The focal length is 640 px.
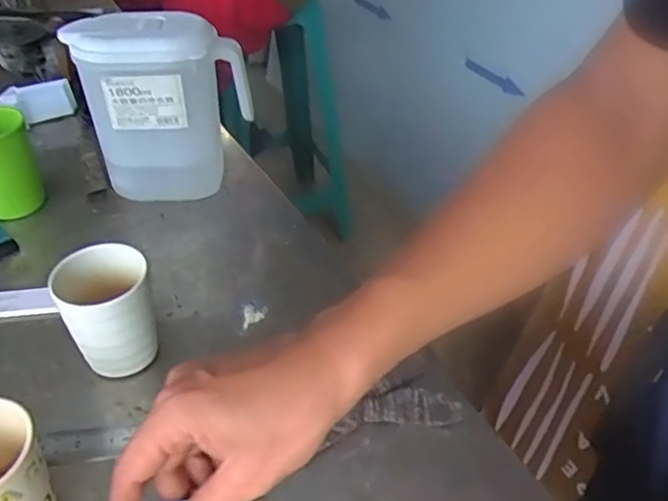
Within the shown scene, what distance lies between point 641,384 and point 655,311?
0.527 m

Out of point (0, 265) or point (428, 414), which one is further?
point (0, 265)

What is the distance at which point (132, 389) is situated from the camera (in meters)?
0.526

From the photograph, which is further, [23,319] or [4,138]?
[4,138]

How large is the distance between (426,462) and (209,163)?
1.342ft

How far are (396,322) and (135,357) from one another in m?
0.274

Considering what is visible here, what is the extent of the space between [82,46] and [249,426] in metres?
0.494

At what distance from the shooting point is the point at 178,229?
0.703m

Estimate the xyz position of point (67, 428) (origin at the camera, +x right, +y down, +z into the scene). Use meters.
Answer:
(-0.208, 0.139, 0.492)

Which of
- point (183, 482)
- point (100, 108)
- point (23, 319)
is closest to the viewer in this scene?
point (183, 482)

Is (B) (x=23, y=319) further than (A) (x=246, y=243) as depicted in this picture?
No

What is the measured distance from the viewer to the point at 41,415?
0.498m

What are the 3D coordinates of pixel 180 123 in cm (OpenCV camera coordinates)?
(-16.5, -13.6, 67.7)

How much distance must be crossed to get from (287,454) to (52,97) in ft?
2.624

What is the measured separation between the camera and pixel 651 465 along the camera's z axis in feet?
1.870

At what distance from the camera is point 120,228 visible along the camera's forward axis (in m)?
0.719

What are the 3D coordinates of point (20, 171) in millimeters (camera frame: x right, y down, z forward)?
(-348, -87, 697)

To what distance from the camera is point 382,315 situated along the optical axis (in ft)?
1.066

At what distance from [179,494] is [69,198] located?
52.1 centimetres

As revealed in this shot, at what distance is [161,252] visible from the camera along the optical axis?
2.177 ft

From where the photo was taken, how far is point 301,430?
309mm

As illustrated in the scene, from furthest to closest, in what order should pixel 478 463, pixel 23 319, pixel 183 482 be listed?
pixel 23 319 > pixel 478 463 > pixel 183 482

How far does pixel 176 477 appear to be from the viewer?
0.336 m
